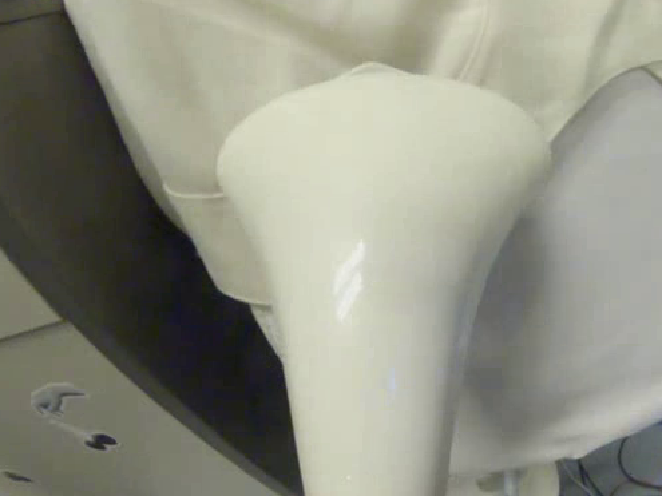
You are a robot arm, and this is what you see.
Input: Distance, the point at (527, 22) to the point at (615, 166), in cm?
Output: around 7.9 cm
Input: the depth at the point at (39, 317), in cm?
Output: around 15.9 cm
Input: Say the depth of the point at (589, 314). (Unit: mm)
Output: around 188 mm
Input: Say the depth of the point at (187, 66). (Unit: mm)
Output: around 141 mm
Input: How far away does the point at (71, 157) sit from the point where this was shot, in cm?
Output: around 16.5 cm
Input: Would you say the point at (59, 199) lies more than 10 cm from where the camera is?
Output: yes
